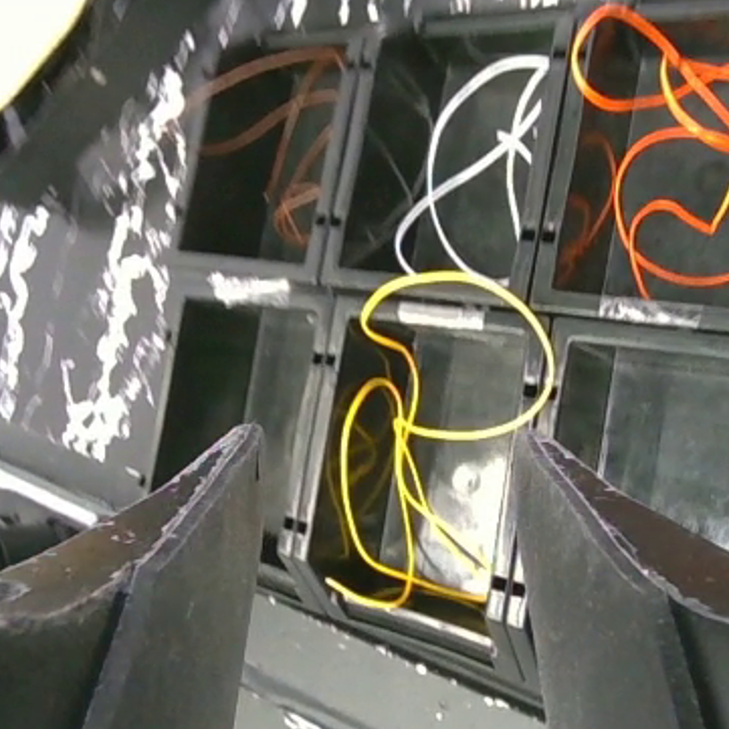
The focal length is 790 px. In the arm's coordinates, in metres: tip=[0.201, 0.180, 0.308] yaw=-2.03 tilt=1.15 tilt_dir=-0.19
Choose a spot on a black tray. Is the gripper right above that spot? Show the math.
Black tray: pixel (584, 277)
Spot straight below the gripper: (692, 485)
Offset right in the image ≈ -0.038 m
Offset up in the image ≈ 0.105 m
Image right, in the arm's axes = (cos(yaw), sin(yaw)) = (cos(-2.03), sin(-2.03)) = (-0.443, -0.896)
Image up, in the arm's axes = (-sin(yaw), cos(yaw)) = (0.896, -0.443)
Move = offset right × image right + offset up × image up = -0.038 × (-0.443, -0.896) + 0.105 × (0.896, -0.443) = (0.111, -0.012) m
Target = tip + move = (0.201, 0.180) + (0.111, -0.012) = (0.312, 0.168) m
Distance to move = √(0.111² + (-0.012)²) = 0.112 m
Lined up (within 0.02 m)? 0.112 ≥ 0.02, so no
